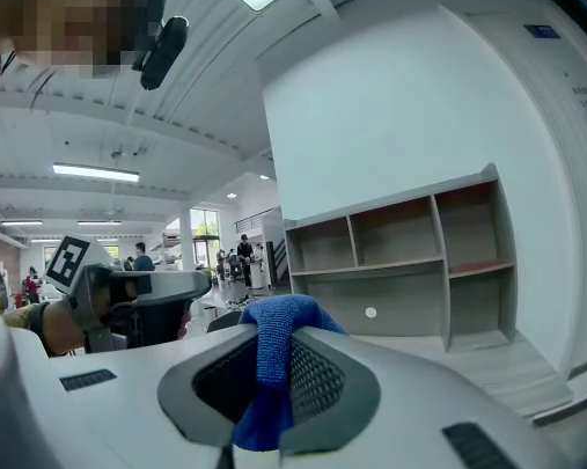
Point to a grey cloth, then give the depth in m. I don't see any grey cloth in this image.
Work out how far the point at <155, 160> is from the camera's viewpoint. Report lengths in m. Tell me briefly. The estimated depth of the point at <155, 160> from the camera is 2.13 meters.
